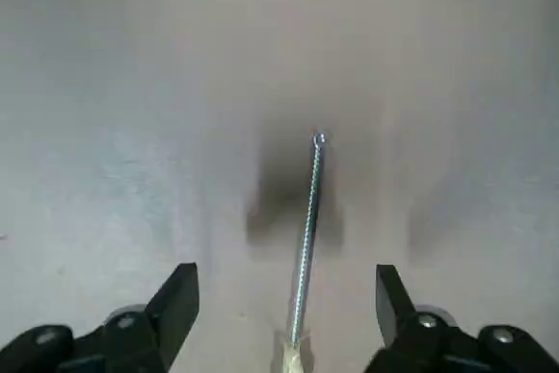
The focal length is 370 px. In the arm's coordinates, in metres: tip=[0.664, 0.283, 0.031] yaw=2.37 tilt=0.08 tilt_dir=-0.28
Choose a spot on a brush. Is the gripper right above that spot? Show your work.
Brush: at (308, 239)
Going straight down, the gripper lands at: (295, 250)
Gap right in the picture ≈ 0.006 m
Gap up in the picture ≈ 0.006 m
Picture right, in the arm's axes = (cos(yaw), sin(yaw)) = (cos(2.37), sin(2.37)) = (-0.717, 0.697)
Picture up, in the arm's axes = (-sin(yaw), cos(yaw)) = (-0.697, -0.717)
Move = gap right × picture right + gap up × picture up = 0.006 × (-0.717, 0.697) + 0.006 × (-0.697, -0.717) = (-0.008, 0.000) m
Target = tip + move = (0.664, 0.283) + (-0.008, 0.000) = (0.656, 0.283) m
Distance to move = √((-0.008)² + 0.000²) = 0.008 m
Lined up (within 0.02 m)? 0.008 < 0.02, so yes
